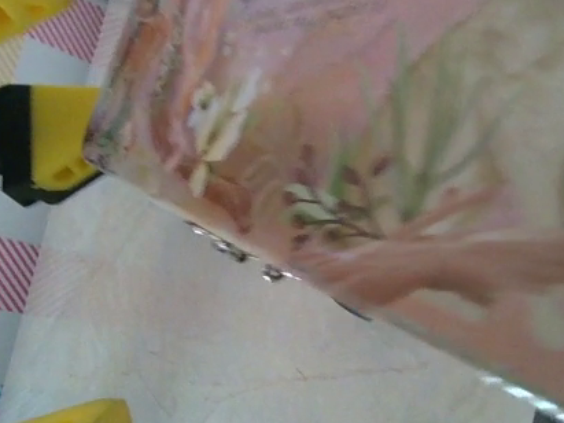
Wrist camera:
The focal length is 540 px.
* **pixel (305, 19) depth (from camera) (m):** 0.113
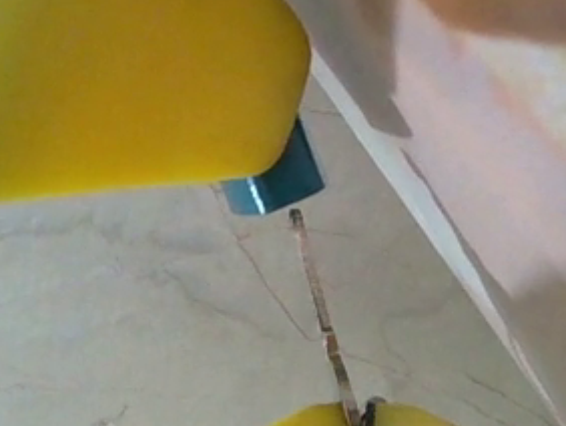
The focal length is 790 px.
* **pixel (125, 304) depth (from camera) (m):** 0.198
